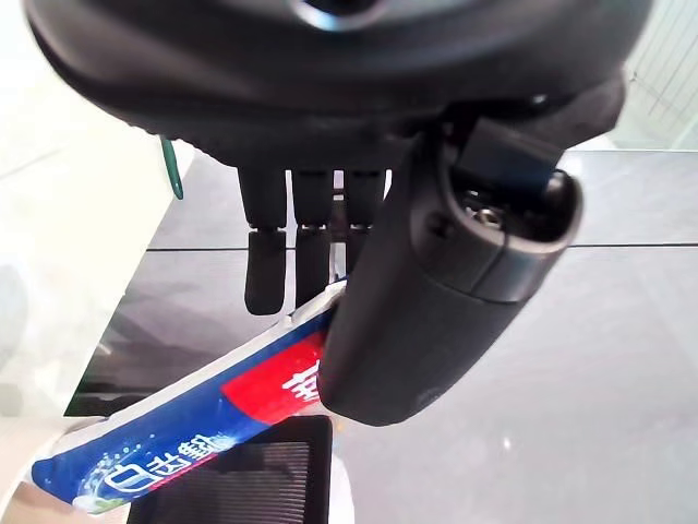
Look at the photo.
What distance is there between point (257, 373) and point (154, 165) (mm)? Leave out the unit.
405
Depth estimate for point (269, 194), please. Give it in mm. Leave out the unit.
140
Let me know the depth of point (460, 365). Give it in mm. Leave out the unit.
71
